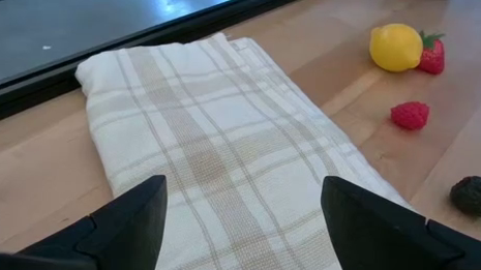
> Gust hitting the lemon on its outward-facing side: would it move right or left in the photo?
left
> To bring the lemon within the gripper's grasp, should the gripper travel toward the camera image's left side?
no
